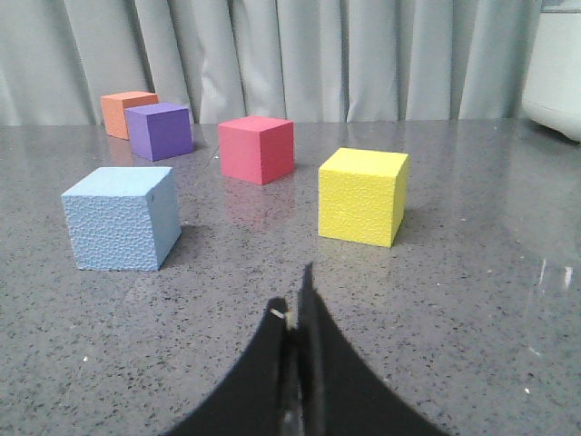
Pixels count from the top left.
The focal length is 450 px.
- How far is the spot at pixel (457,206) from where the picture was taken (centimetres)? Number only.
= 42.3
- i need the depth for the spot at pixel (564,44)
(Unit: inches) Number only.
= 22.4
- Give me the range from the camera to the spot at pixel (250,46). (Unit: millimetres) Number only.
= 735
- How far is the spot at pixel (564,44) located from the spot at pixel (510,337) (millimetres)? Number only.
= 476
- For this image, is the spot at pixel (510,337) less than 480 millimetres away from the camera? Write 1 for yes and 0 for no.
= 1
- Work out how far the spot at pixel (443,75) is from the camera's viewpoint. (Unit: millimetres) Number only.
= 732
